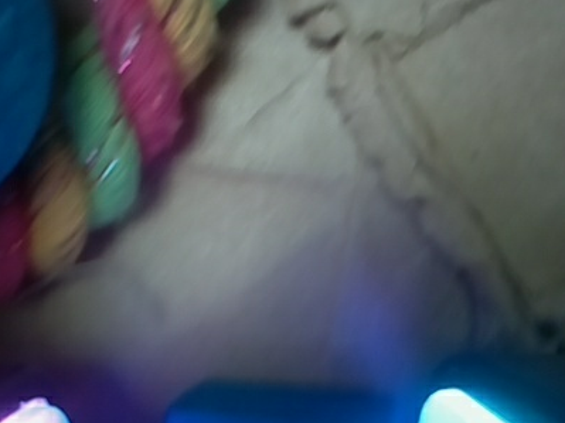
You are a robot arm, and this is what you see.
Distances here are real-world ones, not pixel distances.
- how far is it the point at (305,334) to the point at (113,191)
- 1.5 inches
- What distance separates the point at (504,180) from the camera?
- 2.8 inches
- What's the z-distance of the point at (305,334) from the camera?
- 2.9 inches
